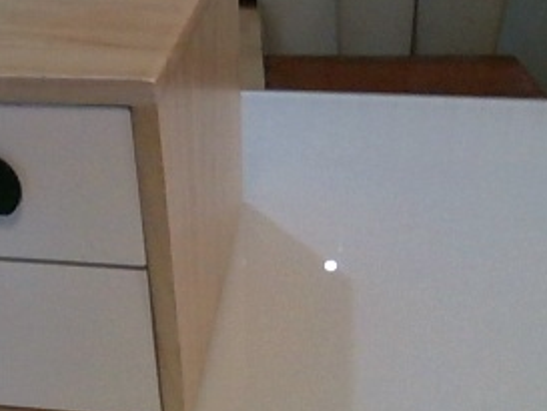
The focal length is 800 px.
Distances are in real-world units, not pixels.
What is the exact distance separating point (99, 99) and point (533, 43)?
0.961 metres

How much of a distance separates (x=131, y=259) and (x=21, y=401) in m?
0.124

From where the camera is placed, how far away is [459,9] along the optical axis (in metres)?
1.214

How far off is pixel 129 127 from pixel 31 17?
100mm

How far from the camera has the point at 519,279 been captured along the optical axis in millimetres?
583

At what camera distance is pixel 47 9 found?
397 millimetres

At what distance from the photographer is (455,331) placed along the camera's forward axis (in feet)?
1.747

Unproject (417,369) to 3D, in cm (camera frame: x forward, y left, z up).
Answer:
(50.2, -9.0, -10.3)

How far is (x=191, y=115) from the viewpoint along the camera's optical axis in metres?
0.394

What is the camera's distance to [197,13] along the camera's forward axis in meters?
0.402

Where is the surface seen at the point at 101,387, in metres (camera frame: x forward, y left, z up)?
(0.412, 0.090, -0.095)

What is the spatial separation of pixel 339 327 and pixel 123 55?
0.866 feet

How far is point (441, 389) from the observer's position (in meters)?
0.487

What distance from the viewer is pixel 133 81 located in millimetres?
319

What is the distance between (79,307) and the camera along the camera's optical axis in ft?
1.249

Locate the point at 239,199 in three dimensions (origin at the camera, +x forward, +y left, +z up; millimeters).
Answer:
(624, 27, 4)

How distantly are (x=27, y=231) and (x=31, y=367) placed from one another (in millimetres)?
88
